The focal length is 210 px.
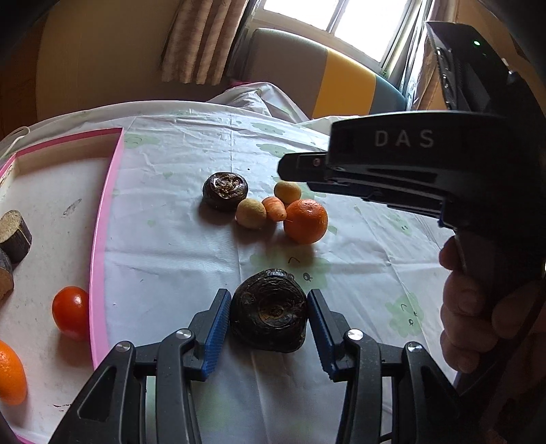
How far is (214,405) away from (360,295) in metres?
0.141

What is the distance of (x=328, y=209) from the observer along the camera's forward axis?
0.792 feet

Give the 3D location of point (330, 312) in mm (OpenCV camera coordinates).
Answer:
(30, 36, 94)

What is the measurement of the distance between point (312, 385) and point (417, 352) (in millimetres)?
71

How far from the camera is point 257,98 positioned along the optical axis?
0.578 meters

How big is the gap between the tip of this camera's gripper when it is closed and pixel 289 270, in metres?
0.037

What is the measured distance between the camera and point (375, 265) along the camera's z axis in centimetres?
19.8

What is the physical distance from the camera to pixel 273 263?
0.533 ft

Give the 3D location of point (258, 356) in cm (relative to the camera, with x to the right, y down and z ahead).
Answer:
(-0.6, 7.0, 10.9)

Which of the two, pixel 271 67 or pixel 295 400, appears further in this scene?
pixel 271 67

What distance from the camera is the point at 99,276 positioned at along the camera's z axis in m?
0.098

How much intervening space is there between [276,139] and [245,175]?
149 mm

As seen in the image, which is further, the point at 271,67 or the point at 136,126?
the point at 271,67

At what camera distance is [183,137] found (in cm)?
25.8

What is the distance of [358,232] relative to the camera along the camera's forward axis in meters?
0.227

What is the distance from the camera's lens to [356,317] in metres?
0.148

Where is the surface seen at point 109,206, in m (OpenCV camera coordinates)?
(-0.138, -0.027, 0.142)

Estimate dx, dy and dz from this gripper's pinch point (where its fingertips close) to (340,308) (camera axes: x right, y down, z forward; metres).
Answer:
(0.056, 0.020, 0.020)

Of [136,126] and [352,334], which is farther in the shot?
[136,126]

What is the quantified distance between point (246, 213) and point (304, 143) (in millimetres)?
269

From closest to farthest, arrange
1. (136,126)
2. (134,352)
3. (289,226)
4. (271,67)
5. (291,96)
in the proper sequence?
(134,352), (289,226), (136,126), (271,67), (291,96)

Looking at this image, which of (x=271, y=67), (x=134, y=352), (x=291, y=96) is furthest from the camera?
(x=291, y=96)

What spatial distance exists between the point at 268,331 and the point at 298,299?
0.083ft

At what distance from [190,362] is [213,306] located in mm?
38

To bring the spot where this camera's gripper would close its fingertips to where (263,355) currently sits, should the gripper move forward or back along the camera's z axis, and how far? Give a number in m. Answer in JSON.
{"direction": "back", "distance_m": 0.020}

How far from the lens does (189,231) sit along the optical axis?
15.9 cm

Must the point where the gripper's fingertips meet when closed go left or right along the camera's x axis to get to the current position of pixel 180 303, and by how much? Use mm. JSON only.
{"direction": "left", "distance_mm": 54}
